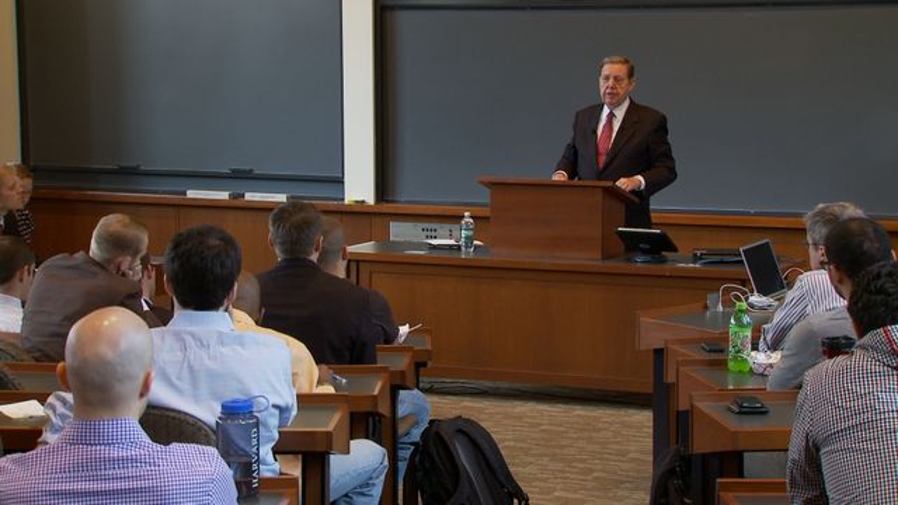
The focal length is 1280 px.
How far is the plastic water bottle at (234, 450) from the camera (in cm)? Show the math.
Edge pixels: (237, 398), (240, 502)
True size ≈ 22.9 cm
Apparent size = sqrt((240 - 237)^2 + (502 - 398)^2) = 104 px
Depth = focal length * true size / apparent size = 1280 * 22.9 / 104 = 281.8 cm
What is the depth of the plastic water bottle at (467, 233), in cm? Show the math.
Edge pixels: (467, 211), (467, 256)
True size ≈ 25.5 cm
Apparent size = 256 - 211 = 45 px
Depth = focal length * true size / apparent size = 1280 * 25.5 / 45 = 725.3 cm
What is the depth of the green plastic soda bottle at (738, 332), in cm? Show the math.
Edge pixels: (741, 300), (738, 372)
True size ≈ 23.9 cm
Apparent size = sqrt((741 - 738)^2 + (372 - 300)^2) = 72 px
Depth = focal length * true size / apparent size = 1280 * 23.9 / 72 = 424.9 cm
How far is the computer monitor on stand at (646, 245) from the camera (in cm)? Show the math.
Edge pixels: (622, 244), (676, 247)
True size ≈ 28.2 cm
Apparent size = sqrt((676 - 622)^2 + (247 - 244)^2) = 54 px
Depth = focal length * true size / apparent size = 1280 * 28.2 / 54 = 668.4 cm
